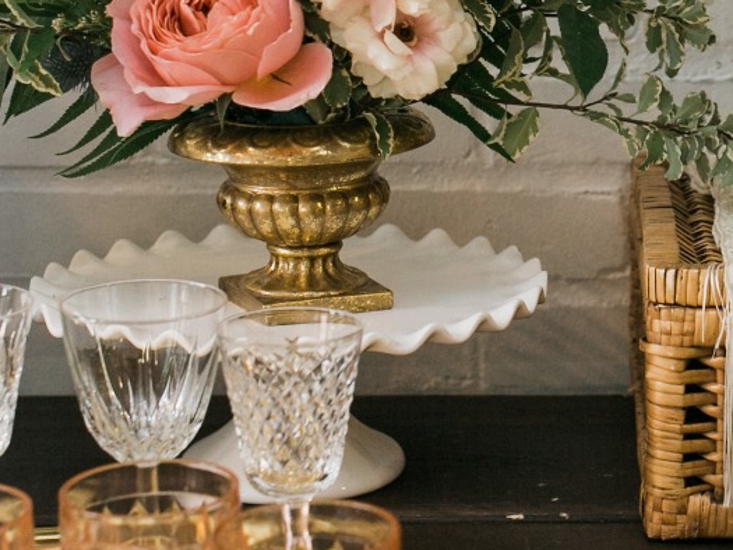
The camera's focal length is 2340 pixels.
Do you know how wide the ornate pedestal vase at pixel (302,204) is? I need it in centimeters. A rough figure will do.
About 12 cm.
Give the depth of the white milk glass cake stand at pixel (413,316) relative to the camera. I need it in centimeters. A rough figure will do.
About 110 cm.
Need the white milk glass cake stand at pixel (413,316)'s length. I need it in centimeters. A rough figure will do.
About 24 cm.
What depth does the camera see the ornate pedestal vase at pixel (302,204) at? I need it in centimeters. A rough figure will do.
About 109 cm.
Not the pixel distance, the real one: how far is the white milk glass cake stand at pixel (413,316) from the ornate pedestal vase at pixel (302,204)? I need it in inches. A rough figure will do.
About 3 in.
